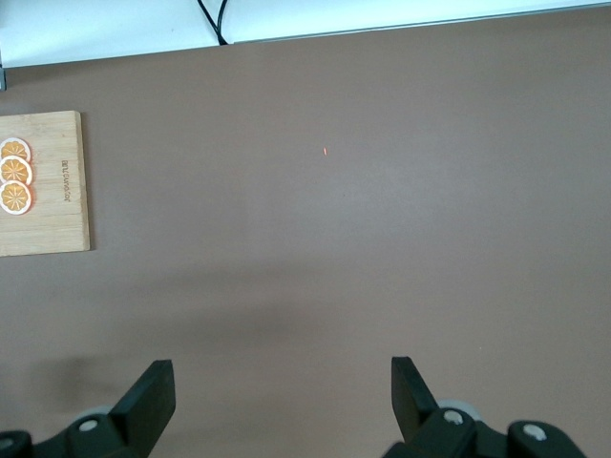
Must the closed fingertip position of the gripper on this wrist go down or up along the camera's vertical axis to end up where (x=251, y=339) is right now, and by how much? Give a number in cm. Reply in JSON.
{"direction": "down", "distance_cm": 12.4}

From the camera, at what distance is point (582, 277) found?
59.5cm

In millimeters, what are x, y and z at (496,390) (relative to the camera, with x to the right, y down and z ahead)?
(314, 266, 608)

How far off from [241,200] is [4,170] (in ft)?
1.320

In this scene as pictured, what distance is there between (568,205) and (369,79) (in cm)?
38.1

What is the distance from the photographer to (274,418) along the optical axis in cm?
62.7

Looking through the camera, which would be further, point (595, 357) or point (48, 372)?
point (48, 372)

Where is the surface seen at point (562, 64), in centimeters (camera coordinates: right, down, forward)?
(40.7, -26.6, 58.4)

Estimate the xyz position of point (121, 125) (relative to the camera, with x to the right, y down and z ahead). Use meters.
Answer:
(-0.315, -0.178, 0.621)

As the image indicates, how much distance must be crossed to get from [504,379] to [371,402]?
0.730ft

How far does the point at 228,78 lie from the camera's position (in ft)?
2.001

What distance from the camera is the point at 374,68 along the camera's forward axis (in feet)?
1.963

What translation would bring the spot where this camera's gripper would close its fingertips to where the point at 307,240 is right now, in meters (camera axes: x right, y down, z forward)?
(0.011, -0.042, 0.450)

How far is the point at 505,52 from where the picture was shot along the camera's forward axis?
588 mm

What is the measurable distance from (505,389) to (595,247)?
10.80 inches

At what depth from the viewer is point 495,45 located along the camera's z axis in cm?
58.8

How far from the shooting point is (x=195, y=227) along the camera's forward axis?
62.2cm

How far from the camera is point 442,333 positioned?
1.997 feet

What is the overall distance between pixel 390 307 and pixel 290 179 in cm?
26.9

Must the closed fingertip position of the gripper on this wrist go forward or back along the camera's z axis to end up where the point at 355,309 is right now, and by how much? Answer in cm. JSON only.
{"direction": "forward", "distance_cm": 45.0}

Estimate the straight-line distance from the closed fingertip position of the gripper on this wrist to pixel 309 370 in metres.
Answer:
0.491

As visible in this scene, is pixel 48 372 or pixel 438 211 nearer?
pixel 438 211

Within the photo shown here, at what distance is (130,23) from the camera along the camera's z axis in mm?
615

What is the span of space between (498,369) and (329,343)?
0.282 m
